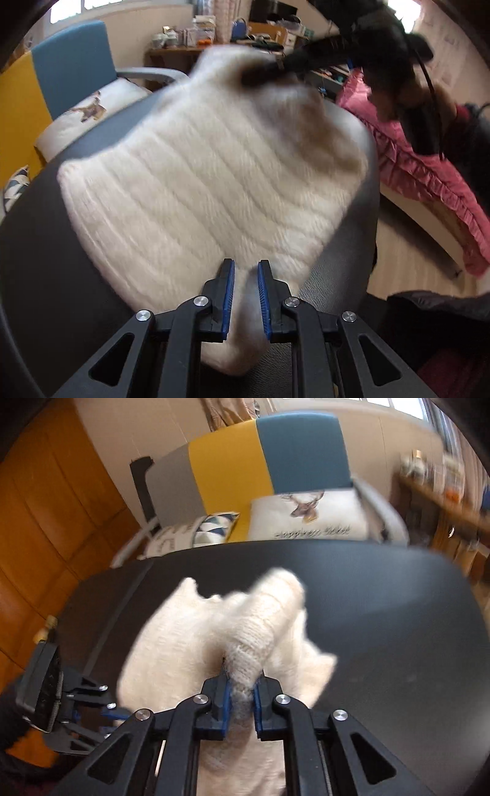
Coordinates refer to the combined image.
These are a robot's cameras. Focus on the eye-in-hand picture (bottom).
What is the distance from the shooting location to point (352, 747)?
4.7 centimetres

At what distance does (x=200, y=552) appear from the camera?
412mm

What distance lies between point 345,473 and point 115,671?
1.024 meters

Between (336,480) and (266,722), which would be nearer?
(266,722)

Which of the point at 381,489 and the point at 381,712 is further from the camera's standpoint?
the point at 381,489

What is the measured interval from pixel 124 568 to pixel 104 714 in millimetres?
509

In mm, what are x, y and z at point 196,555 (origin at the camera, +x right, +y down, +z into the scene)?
(-102, -125, 408)

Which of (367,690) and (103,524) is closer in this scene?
(367,690)

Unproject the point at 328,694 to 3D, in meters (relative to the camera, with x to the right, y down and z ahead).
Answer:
(0.095, 0.090, 0.174)

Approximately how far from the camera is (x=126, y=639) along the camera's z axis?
1.038 feet

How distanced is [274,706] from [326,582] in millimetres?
234

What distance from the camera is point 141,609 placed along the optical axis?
0.354 metres

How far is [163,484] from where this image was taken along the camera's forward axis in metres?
0.819

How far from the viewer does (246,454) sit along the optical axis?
0.631 m

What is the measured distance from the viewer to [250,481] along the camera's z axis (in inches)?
28.65

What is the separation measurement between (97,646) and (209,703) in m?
0.409

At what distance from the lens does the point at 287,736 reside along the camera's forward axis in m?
0.064
